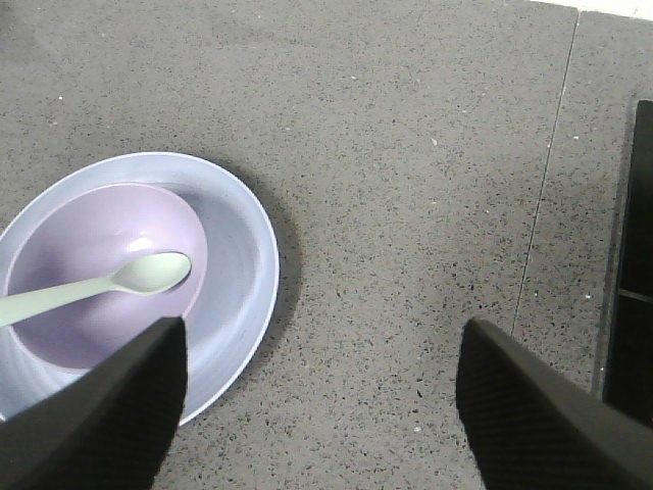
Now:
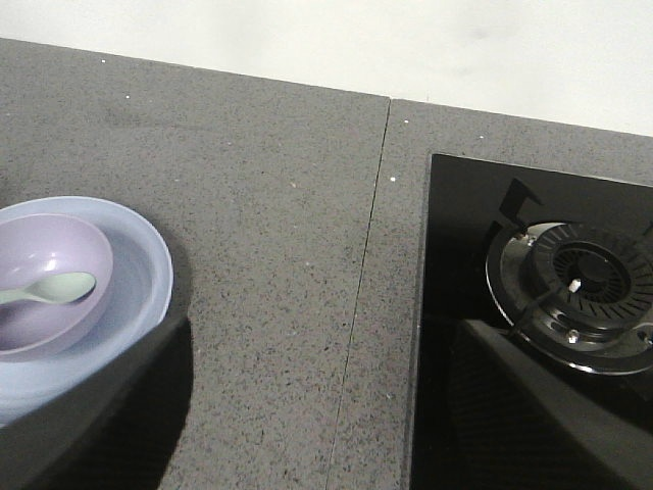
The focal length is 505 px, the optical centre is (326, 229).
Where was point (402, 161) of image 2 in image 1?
[592, 110]
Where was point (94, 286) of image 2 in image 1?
[189, 272]
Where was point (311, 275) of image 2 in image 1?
[453, 276]
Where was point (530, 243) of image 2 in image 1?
out of view
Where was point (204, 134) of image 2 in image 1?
[323, 63]
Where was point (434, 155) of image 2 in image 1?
[641, 102]
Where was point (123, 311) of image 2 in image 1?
[222, 304]
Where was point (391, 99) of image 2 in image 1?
[579, 12]
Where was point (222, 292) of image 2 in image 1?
[338, 289]
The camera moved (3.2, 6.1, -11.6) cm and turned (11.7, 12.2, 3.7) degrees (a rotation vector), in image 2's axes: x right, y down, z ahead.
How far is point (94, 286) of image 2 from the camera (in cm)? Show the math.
Match in image 1: (189, 272)
Lens distortion: small
With the camera's turn undone = (189, 272) rotated by (-11.7, -12.2, -3.7) degrees = (62, 402)
Shift in y = 402 − 286 = 116 px
Pixels from centre = 402 − 229 = 173 px
Depth = (focal length × move down − pixels from centre × move ahead) / shift = (505 × 6.1 − 173 × (-11.6)) / 116 = (3080.5 − (-2006.8)) / 116 = 5087.3 / 116 = 43.9 cm
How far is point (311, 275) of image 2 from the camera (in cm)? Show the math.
Match in image 1: (453, 276)
Lens distortion: small
With the camera's turn undone = (453, 276) rotated by (-11.7, -12.2, -3.7) degrees = (351, 376)
Shift in y = 376 − 275 = 101 px
Pixels from centre = 376 − 229 = 147 px
Depth = (focal length × move down − pixels from centre × move ahead) / shift = (505 × 6.1 − 147 × (-11.6)) / 101 = (3080.5 − (-1705.2)) / 101 = 4785.7 / 101 = 47.4 cm
